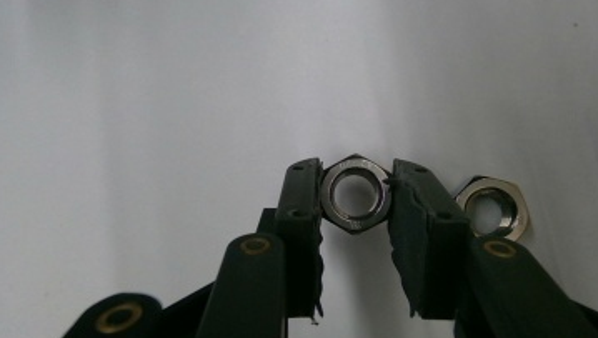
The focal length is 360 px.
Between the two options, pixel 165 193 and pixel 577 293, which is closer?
pixel 577 293

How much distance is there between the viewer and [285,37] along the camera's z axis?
0.442 ft

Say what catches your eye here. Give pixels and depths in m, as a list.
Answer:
- steel hex nut (353, 193): 0.103 m

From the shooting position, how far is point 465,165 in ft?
0.384

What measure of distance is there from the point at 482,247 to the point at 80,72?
15.7 cm

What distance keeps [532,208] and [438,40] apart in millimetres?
65

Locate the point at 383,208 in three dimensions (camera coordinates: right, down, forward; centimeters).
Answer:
(2.1, 1.0, 9.0)

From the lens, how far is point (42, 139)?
0.149 m

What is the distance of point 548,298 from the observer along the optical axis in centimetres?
5.3

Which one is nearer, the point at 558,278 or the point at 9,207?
the point at 558,278

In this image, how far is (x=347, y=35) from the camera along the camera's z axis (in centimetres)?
13.0

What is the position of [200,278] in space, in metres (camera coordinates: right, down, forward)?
(-0.034, 0.038, 0.129)

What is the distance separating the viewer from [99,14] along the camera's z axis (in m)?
0.152

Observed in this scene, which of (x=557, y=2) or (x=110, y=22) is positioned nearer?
(x=557, y=2)

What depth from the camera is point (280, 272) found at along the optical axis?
63 millimetres

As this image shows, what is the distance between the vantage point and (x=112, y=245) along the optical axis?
137 mm

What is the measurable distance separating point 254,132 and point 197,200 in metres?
0.032

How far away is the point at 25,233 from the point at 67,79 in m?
0.063
